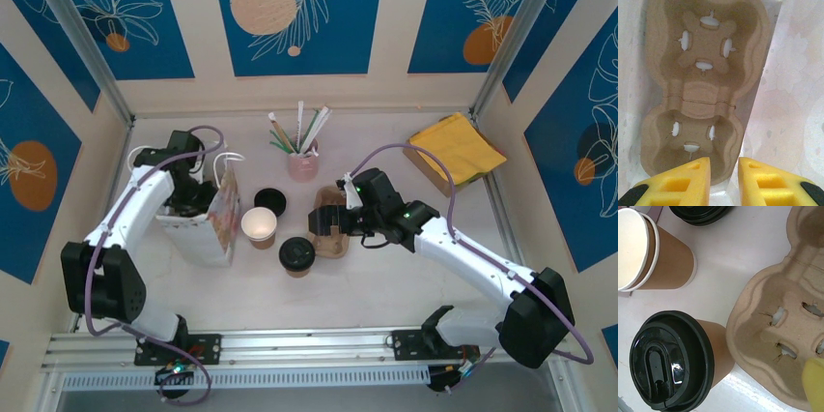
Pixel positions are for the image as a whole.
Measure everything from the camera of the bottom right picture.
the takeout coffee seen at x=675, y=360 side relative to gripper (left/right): Left
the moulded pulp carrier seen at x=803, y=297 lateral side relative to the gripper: Right
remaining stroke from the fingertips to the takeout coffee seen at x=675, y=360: 6.0 centimetres
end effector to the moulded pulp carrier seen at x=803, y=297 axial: 10.6 centimetres
